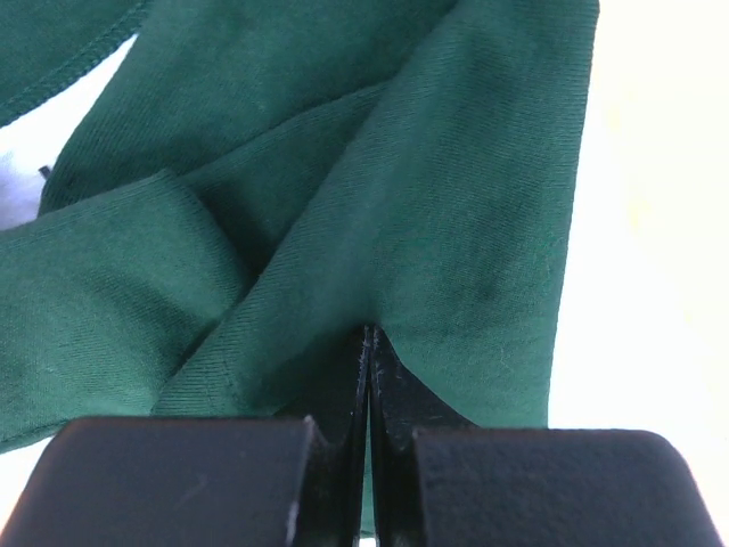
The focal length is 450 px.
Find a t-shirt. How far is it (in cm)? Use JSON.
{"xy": [289, 173], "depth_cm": 12.3}
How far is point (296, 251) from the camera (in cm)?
11.7
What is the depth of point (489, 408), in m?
0.16
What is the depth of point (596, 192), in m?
0.15
